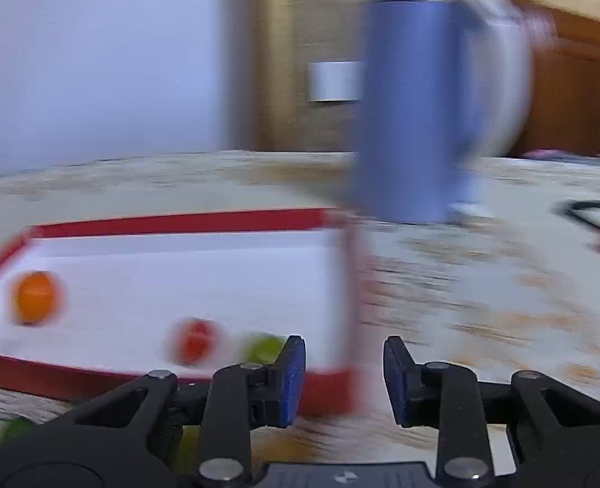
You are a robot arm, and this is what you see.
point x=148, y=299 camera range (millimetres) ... 299
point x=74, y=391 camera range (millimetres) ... 196
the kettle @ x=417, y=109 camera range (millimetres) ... 362
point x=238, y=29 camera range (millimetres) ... 887
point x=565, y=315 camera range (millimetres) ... 249
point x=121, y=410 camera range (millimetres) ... 81
